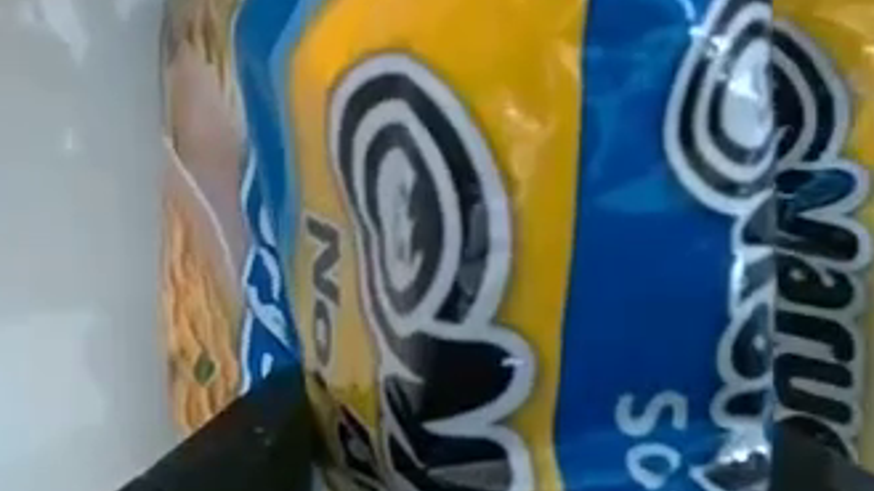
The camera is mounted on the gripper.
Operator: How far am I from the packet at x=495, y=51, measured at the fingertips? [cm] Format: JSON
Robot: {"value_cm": 5.7}
